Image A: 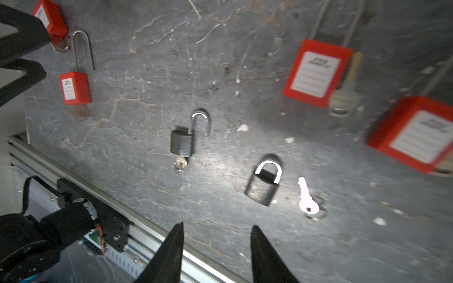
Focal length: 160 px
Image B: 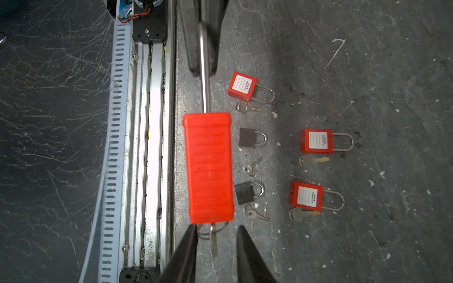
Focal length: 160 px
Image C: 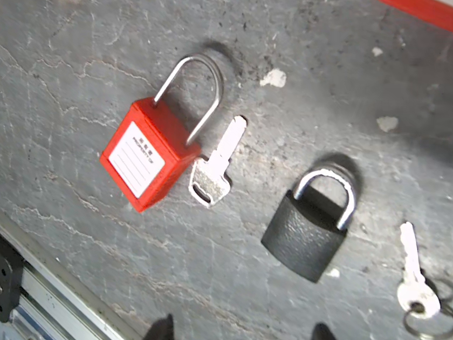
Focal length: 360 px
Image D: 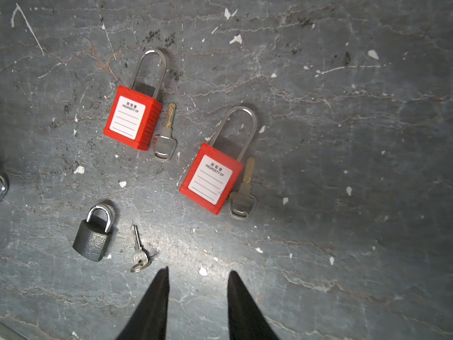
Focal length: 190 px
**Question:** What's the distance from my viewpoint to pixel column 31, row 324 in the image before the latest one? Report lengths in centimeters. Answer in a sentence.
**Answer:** Pixel column 31, row 324 in the image before the latest one is at a depth of 33.0 centimetres.

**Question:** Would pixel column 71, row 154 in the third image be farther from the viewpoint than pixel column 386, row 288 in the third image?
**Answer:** Yes.

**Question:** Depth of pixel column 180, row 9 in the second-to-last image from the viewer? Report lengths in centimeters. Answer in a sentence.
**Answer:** The camera sees pixel column 180, row 9 in the second-to-last image at a depth of 17.8 centimetres.

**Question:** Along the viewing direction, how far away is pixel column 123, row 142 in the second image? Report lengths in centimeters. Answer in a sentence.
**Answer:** The estimated depth of pixel column 123, row 142 in the second image from the camera is 31.6 centimetres.

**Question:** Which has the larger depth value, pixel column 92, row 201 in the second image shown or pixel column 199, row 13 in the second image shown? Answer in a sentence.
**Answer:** Comparing pixel column 199, row 13 in the second image shown and pixel column 92, row 201 in the second image shown, the more distant object is pixel column 92, row 201 in the second image shown.

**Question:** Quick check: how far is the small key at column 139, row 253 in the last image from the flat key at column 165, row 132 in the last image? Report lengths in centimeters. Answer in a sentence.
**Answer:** The distance from the small key at column 139, row 253 in the last image to the flat key at column 165, row 132 in the last image is 11.3 centimetres.

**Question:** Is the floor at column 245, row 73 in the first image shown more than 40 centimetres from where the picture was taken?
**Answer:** No.

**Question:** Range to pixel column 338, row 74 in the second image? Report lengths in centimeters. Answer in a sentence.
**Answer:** Seen from the camera, pixel column 338, row 74 in the second image lies at a depth of 30.2 centimetres.

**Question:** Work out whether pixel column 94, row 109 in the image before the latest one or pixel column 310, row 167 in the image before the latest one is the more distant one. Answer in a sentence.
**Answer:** Checking pixel column 94, row 109 in the image before the latest one against pixel column 310, row 167 in the image before the latest one, the farther from the camera turns out to be pixel column 94, row 109 in the image before the latest one.

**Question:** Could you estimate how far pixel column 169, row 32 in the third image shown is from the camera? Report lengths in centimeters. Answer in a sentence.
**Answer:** Pixel column 169, row 32 in the third image shown has a depth from the camera of 18.5 centimetres.

